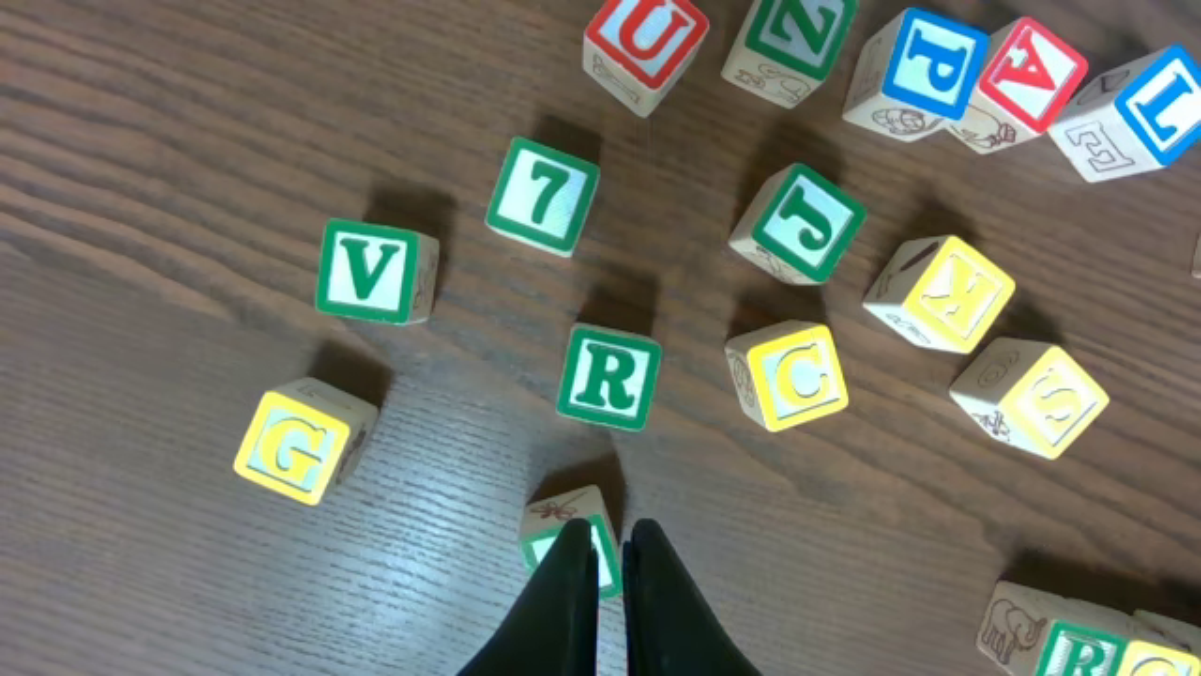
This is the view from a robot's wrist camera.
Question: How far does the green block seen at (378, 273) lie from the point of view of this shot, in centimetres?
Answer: Somewhere near 19.3 cm.

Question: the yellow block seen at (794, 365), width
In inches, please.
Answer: That'd be about 1.2 in.

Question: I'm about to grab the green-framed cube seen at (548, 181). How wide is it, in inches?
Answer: Probably around 1.2 in.

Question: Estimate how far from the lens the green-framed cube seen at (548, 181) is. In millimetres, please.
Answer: It's 194 mm away.

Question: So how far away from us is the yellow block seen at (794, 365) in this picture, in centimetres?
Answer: Looks like 20.2 cm.

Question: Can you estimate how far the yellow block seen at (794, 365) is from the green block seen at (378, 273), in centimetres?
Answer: That's roughly 13.8 cm.

